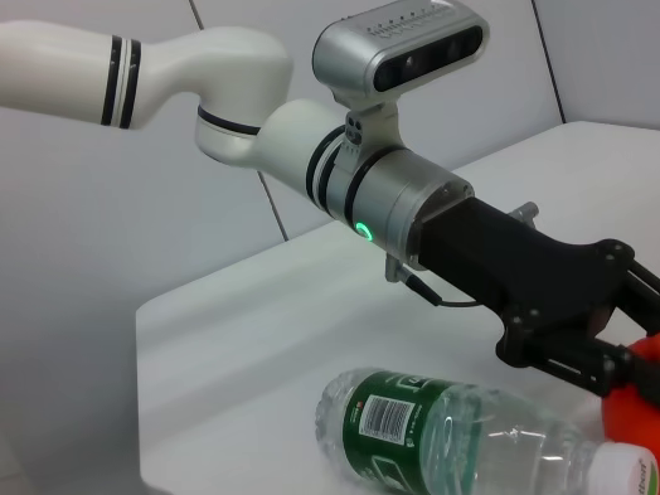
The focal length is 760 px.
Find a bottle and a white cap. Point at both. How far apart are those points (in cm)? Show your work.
Bottle: at (471, 450), depth ≈ 35.7 cm
White cap: at (622, 472), depth ≈ 31.8 cm
Offset across the image ≈ 5.5 cm
Depth offset = 35.7 - 31.8 = 3.9 cm
Straight-line distance = sqrt(offset across the image^2 + depth offset^2) = sqrt(5.5^2 + 3.9^2) = 6.7 cm
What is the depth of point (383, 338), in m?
0.606
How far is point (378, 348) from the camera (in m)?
0.593
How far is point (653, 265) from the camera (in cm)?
56.5
